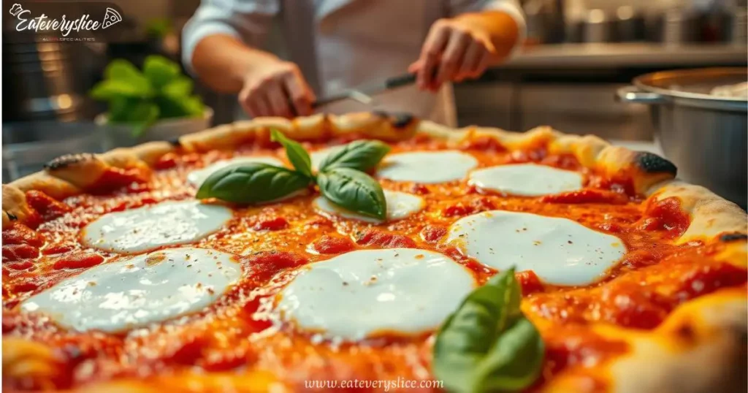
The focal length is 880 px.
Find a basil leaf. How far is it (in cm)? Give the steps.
Pixel: (252, 183)
Endpoints: (199, 186), (310, 180)
Apparent size = √((310 − 199)² + (186 − 180)²) = 111 px
Real size ≈ 5.5 cm
Distance from the camera = focal length × real size / apparent size = 880 × 5.5 / 111 = 43.6 cm
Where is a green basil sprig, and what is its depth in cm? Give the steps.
Pixel: (289, 182)
Endpoints: (201, 185), (378, 182)
Apparent size = √((378 − 201)² + (185 − 182)²) = 177 px
Real size ≈ 8.8 cm
Distance from the camera = focal length × real size / apparent size = 880 × 8.8 / 177 = 43.8 cm
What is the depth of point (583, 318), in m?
0.331
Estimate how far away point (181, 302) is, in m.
0.343
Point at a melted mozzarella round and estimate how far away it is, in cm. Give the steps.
Pixel: (139, 291)
Endpoints: (21, 308), (241, 269)
Apparent size = √((241 − 21)² + (308 − 269)²) = 223 px
Real size ≈ 8.8 cm
Distance from the camera = focal length × real size / apparent size = 880 × 8.8 / 223 = 34.7 cm
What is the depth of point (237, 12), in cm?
64.8
